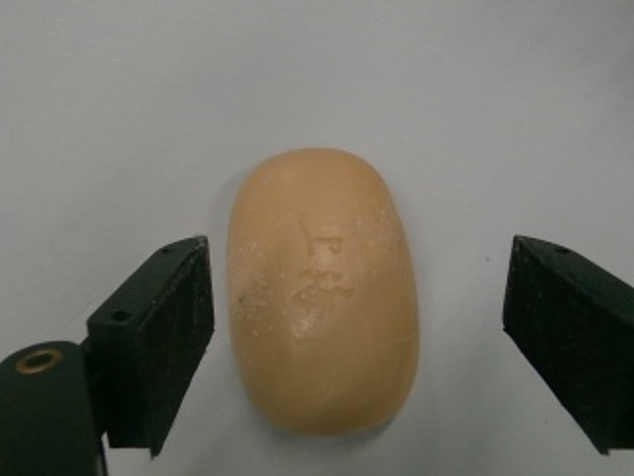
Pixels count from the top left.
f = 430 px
> How far away does the spot at pixel (x=563, y=419) sit from the point where this was shot in millimeters? Answer in JSON.
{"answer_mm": 136}
> How far away does the spot at pixel (x=434, y=217) sit from the point where this was shot in millimeters? Answer in JSON.
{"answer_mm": 161}
> How far away does the spot at pixel (x=329, y=139) sit from the point where this was shot in millimeters? Answer in JSON.
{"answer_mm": 173}
> How far away does the spot at pixel (x=454, y=76) sit from the point where this was shot in millimeters? Answer in JSON.
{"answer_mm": 187}
> How far away does the spot at pixel (x=526, y=66) sit from the point where this was shot in millimeters? Answer in JSON.
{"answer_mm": 190}
